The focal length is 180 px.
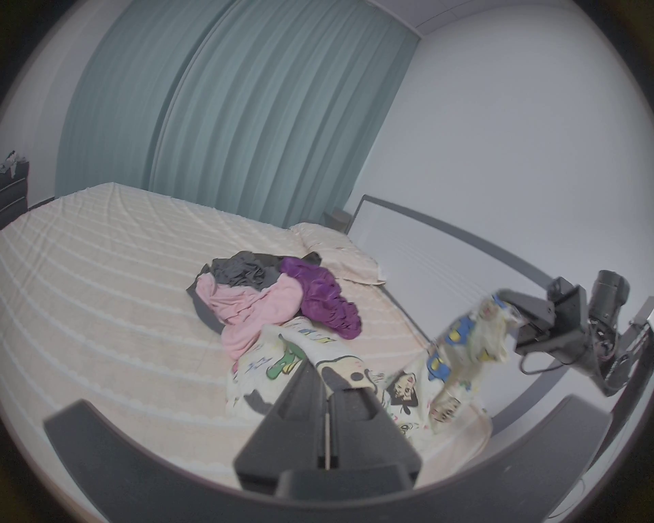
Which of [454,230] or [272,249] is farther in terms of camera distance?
[272,249]

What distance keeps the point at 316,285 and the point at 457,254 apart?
0.564 metres

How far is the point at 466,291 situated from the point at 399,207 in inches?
24.23

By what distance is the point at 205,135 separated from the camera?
1.026 metres

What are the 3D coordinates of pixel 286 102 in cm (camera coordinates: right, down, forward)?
(-31.3, -126.5, 109.1)

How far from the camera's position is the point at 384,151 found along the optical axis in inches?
49.73

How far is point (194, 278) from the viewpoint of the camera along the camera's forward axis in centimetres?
45.7

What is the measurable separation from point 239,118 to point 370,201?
122.1 centimetres

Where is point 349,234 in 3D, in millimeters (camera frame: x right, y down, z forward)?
(190, -219, 1409)

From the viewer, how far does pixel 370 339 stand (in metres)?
0.551

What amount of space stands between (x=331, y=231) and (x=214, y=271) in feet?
3.194

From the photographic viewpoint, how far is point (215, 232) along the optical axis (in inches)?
30.34

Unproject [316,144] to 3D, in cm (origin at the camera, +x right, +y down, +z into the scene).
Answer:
(-7.9, -101.2, 135.1)

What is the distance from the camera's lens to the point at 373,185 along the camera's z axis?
1311 millimetres

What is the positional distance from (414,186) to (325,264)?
68.6cm

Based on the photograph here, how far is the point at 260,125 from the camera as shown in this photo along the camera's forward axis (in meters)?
1.122

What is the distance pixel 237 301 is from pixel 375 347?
43.7cm

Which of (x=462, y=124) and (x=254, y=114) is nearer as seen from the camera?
(x=462, y=124)

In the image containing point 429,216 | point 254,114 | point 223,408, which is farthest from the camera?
point 254,114

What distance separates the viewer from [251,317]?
15.16 inches

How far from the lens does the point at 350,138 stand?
4.580ft

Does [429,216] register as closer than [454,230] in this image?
No

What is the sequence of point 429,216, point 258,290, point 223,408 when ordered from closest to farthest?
point 223,408 → point 258,290 → point 429,216
